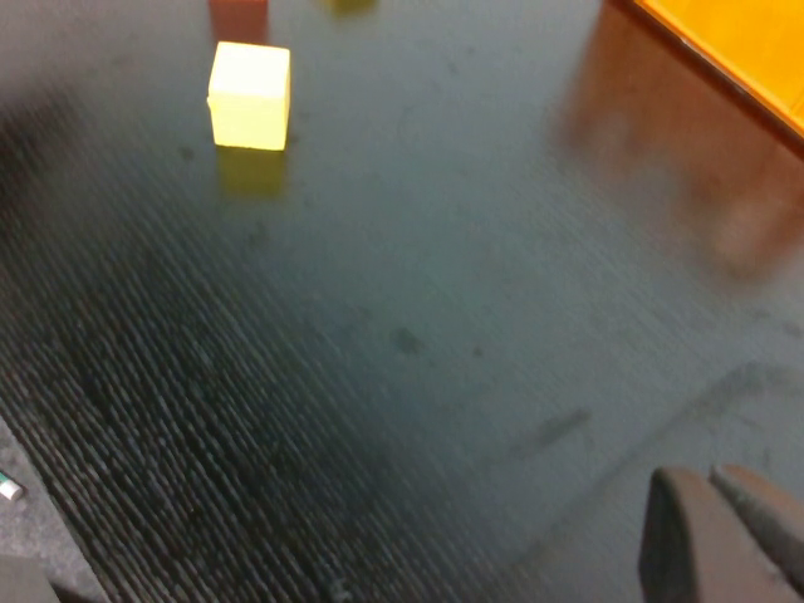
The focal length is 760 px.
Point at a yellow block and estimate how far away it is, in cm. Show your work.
Position in the image: (249, 82)
Opposite edges: (244, 146), (254, 45)
Apparent size = √((254 - 244)² + (146 - 45)²) = 101 px
Physical size ≈ 4.8 cm
Distance = focal length × physical size / apparent size = 760 × 4.8 / 101 = 36.1 cm
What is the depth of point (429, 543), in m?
0.283
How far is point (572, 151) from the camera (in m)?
0.422
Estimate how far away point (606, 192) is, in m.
0.407
